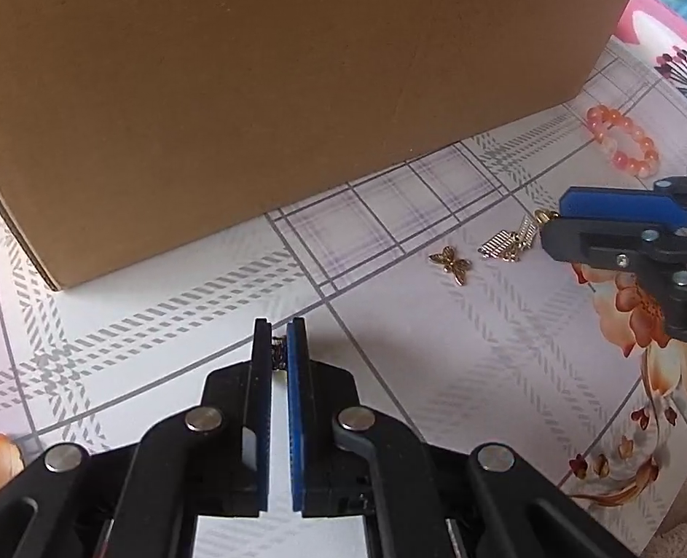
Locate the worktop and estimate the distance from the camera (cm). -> x=146, y=299, 13.1cm
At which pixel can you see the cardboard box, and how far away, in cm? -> x=248, y=52, 8.9cm
